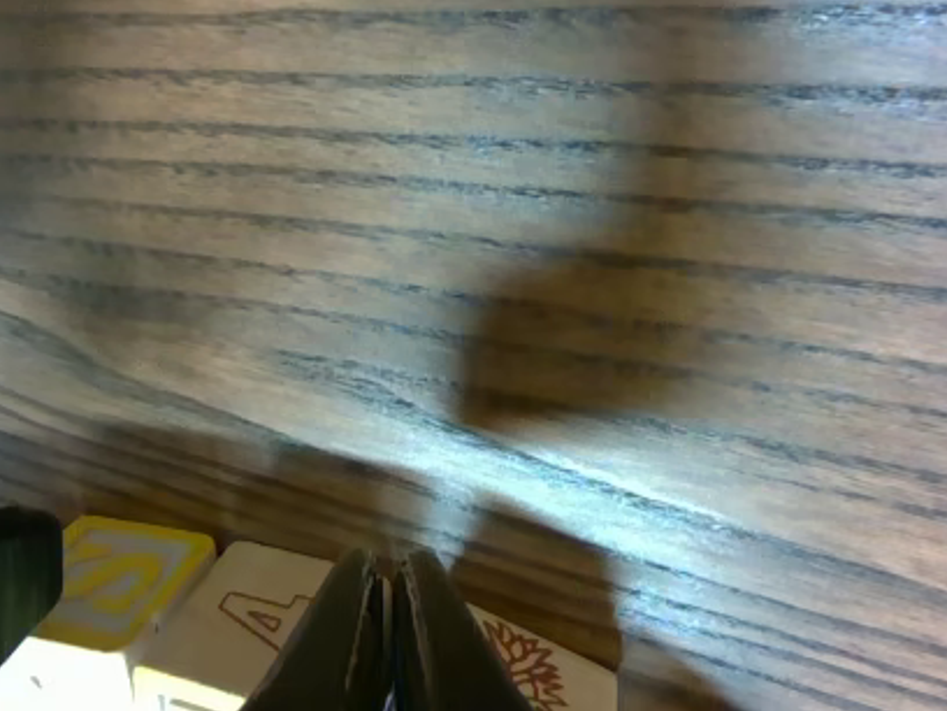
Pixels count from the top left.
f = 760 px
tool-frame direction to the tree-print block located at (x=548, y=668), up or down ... Down.
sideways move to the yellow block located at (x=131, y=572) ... 4.1 centimeters to the left.
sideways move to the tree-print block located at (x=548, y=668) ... 2.5 centimeters to the right.
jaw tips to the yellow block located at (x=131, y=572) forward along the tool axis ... 2.2 centimeters.
